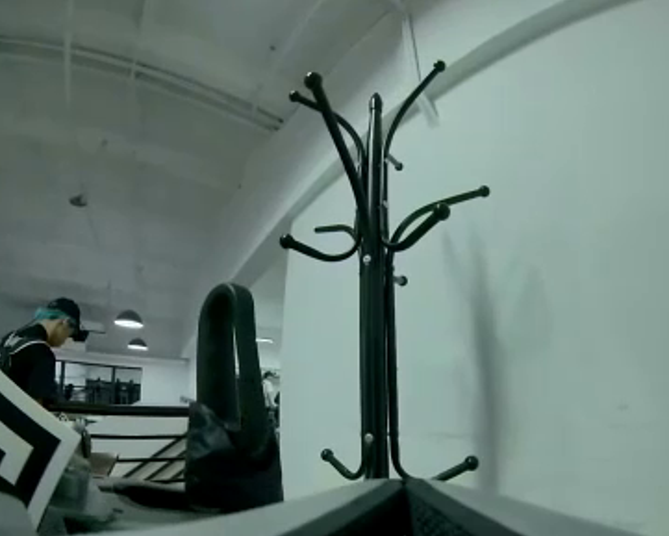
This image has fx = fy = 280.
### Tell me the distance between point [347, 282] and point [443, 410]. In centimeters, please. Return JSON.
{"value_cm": 65.0}

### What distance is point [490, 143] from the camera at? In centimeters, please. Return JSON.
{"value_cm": 71.4}

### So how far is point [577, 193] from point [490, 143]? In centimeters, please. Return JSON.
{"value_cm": 31.9}

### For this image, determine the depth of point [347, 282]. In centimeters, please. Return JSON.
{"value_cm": 112.4}

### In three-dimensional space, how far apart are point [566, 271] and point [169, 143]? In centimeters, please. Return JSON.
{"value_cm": 383.5}

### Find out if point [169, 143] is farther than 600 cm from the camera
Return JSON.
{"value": false}

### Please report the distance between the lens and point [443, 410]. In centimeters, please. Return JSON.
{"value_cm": 57.6}

